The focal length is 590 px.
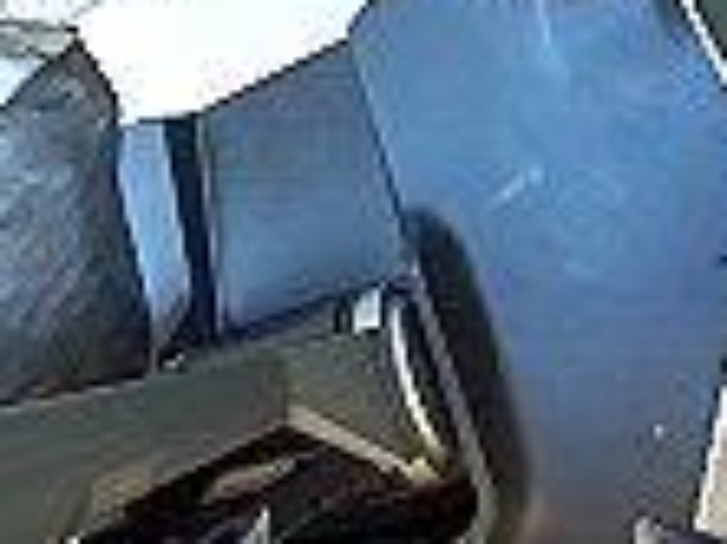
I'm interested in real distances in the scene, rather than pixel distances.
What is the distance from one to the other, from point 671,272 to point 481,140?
0.511 feet

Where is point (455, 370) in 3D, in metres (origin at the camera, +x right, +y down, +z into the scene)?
(0.059, 0.064, 0.382)

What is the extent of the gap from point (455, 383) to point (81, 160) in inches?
9.46

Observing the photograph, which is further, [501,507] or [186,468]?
[501,507]

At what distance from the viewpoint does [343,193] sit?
19.06 inches

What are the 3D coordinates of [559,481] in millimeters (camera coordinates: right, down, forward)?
(118, 126, 354)

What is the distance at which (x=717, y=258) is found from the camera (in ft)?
1.157

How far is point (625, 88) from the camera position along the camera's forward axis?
39.2 cm

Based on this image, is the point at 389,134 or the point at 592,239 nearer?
the point at 592,239

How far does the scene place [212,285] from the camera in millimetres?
516

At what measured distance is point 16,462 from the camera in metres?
0.138

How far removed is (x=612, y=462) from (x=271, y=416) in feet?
0.729

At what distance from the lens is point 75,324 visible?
0.314m

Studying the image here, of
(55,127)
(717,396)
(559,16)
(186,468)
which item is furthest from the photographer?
(559,16)

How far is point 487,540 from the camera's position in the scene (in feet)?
1.148

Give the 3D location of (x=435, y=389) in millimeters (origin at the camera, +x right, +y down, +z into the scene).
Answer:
(43, 70, 353)

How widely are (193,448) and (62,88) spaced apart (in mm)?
195

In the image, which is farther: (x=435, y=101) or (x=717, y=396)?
(x=435, y=101)

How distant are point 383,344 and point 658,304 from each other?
174 mm

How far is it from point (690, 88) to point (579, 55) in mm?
76

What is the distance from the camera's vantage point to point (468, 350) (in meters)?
0.386

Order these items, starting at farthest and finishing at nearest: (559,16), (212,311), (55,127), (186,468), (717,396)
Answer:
1. (212,311)
2. (559,16)
3. (717,396)
4. (55,127)
5. (186,468)

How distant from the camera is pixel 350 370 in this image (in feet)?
0.986
